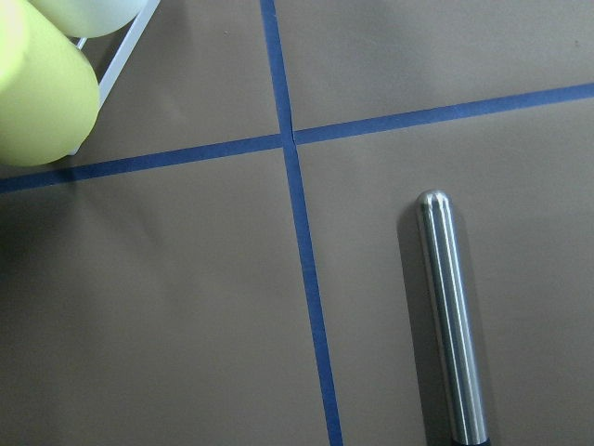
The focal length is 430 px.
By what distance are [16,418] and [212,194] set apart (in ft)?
0.734

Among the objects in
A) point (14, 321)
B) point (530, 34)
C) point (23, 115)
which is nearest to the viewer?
point (23, 115)

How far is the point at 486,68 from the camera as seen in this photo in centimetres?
29.7

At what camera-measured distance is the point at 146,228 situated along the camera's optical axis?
30.9 cm

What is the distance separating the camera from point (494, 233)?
304mm

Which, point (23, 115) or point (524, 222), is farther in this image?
point (524, 222)

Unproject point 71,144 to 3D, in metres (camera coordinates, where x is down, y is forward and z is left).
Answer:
(-0.042, 0.221, 0.116)

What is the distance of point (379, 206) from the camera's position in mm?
305

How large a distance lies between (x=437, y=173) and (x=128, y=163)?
218 mm

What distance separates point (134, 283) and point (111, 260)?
0.91 inches

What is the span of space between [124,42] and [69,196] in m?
0.114

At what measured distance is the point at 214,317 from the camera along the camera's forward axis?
0.312m

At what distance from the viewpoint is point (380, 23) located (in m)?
0.296

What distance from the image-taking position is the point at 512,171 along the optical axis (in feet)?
0.988

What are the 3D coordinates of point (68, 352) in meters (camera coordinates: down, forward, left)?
(0.093, 0.316, 0.168)

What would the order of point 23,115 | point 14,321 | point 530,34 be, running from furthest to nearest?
point 14,321 → point 530,34 → point 23,115

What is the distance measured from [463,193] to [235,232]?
0.163 meters

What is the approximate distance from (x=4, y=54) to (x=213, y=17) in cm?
17.4

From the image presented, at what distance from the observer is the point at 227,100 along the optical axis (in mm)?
302

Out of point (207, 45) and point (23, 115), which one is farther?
point (207, 45)

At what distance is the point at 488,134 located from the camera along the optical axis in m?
0.300

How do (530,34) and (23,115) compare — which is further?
(530,34)

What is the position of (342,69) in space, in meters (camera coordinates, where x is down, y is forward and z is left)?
(-0.108, 0.299, -0.031)
